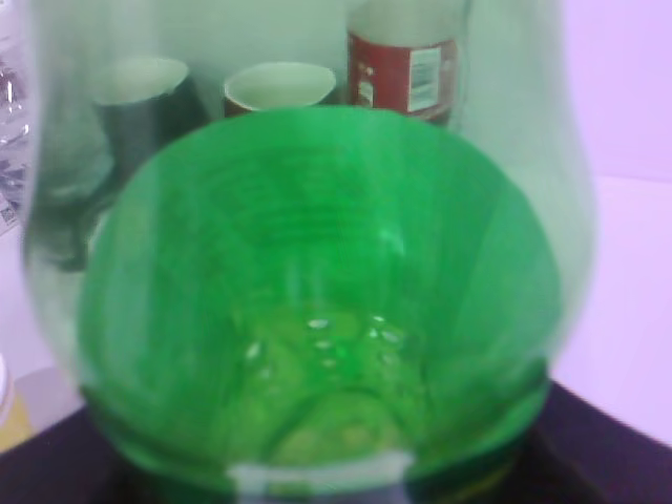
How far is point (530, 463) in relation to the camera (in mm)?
62

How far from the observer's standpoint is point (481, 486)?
0.267 ft

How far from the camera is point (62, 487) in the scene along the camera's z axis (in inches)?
2.25

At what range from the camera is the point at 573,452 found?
6.4cm
